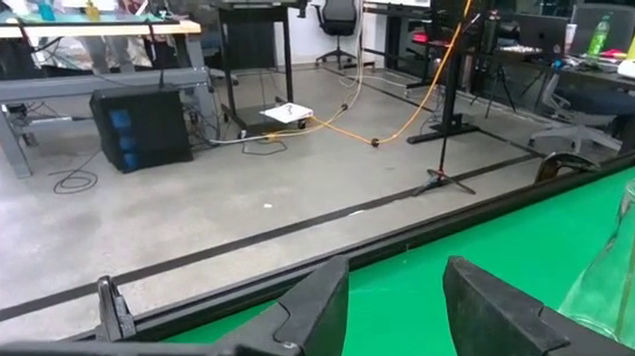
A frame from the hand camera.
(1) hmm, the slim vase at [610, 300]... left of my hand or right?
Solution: Pretty sure it's right.
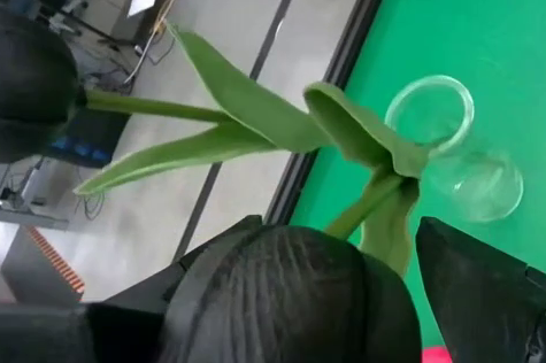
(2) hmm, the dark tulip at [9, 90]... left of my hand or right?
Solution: Pretty sure it's left.
